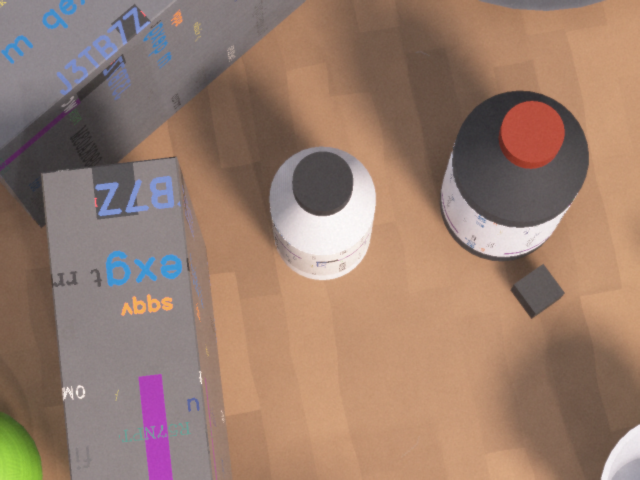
depth of the bottle seen at (x=512, y=174)
Report lengths in inches. Tell me briefly.
Around 34.7 in.
How far into the scene is the cube seen at (x=537, y=291), counting from the camera? Report lengths in inches. Tell me briefly.
38.9 in, roughly.
How far is the bottle seen at (x=512, y=174) away from the cube seen at (x=537, y=291)? Report lengths in inches. Tell me briefly.
Somewhere around 4.9 in.
Checking: how far is the point at (x=315, y=320) from my camera right now? Report lengths in inches. Answer in a sentence.
That's 39.5 in.
